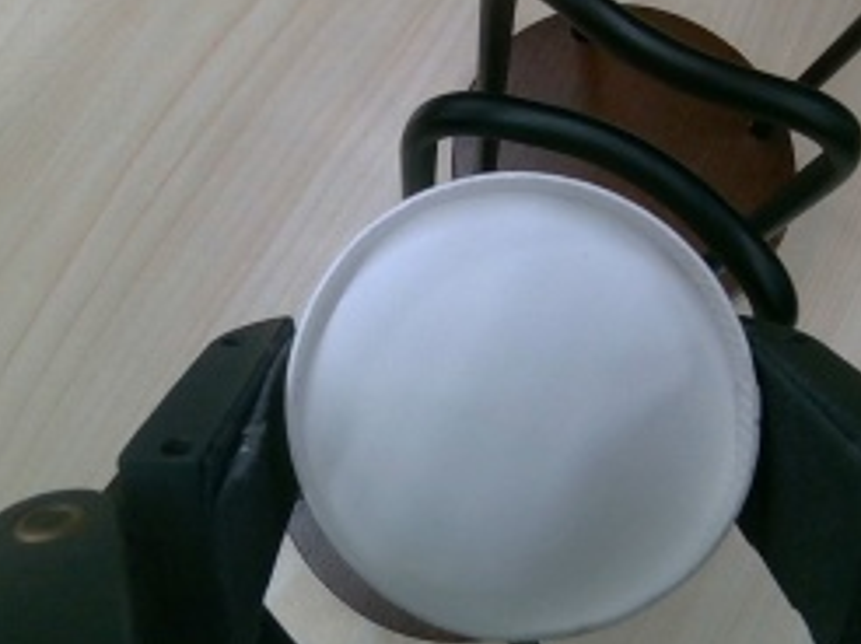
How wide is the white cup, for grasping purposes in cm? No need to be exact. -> 5 cm
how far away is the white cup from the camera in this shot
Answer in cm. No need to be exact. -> 8 cm
